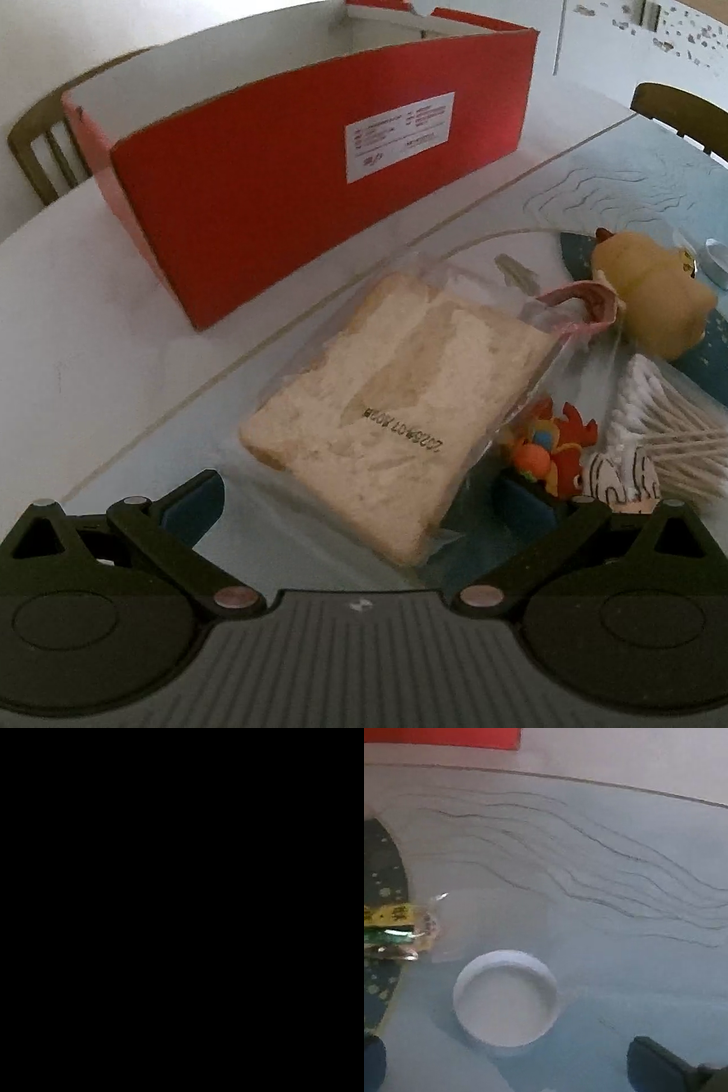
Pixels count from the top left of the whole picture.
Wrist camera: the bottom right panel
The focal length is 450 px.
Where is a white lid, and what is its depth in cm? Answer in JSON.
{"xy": [505, 1002], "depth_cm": 16.9}
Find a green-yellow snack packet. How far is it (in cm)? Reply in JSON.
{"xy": [379, 930], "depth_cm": 17.8}
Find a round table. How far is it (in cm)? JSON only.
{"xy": [699, 887], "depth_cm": 22.3}
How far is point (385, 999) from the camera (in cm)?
17.9
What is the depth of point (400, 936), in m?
0.179
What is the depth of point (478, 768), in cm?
27.2
